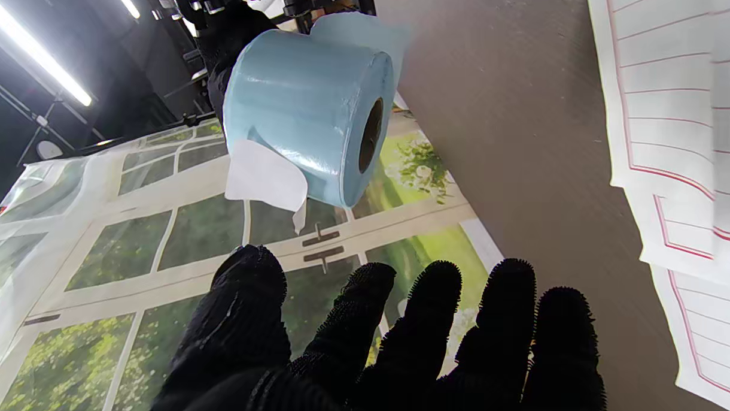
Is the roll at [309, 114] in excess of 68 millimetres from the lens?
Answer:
Yep
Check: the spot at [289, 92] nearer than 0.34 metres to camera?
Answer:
Yep
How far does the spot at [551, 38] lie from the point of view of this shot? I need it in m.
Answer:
Approx. 0.260 metres
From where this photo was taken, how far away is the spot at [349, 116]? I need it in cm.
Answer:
Approx. 14.7 centimetres
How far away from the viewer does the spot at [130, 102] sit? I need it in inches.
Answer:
Approx. 122.8 inches
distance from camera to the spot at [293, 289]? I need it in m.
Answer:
Approx. 0.520 metres
